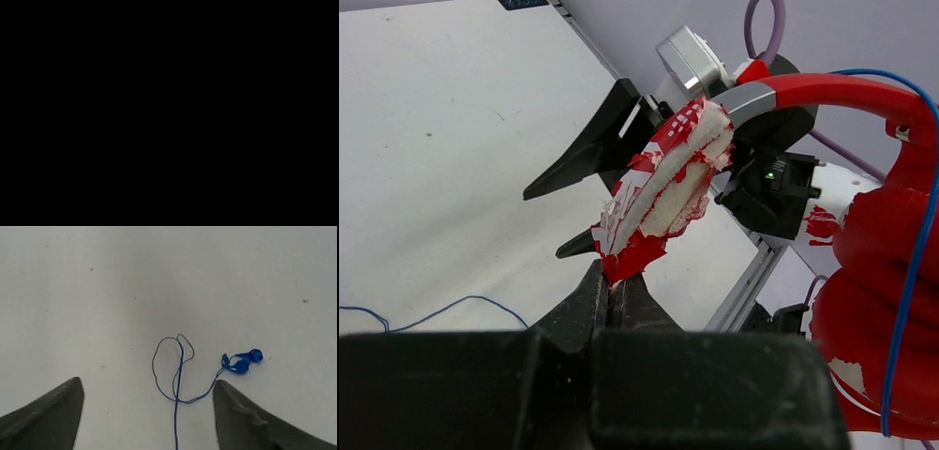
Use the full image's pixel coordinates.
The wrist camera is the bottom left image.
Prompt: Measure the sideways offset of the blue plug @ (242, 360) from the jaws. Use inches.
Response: 4 inches to the right

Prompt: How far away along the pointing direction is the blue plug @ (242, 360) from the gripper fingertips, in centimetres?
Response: About 16 centimetres

